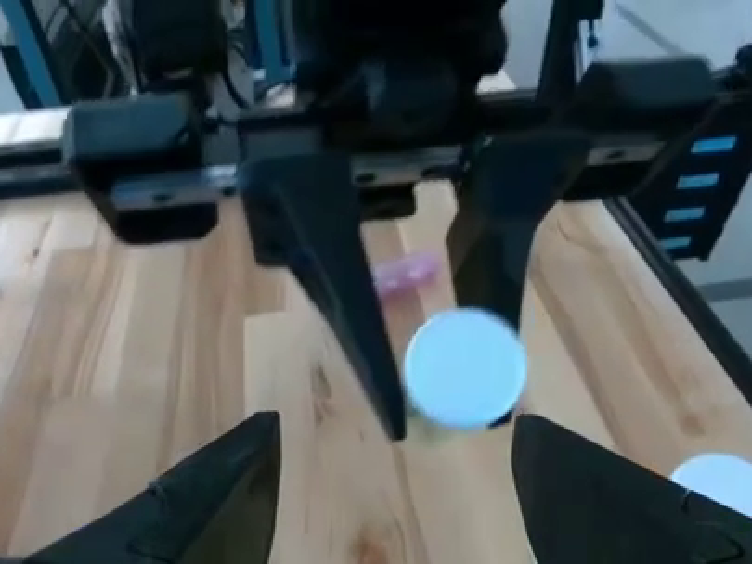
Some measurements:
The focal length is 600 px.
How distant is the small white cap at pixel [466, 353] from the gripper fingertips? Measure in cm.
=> Approximately 3.9 cm.
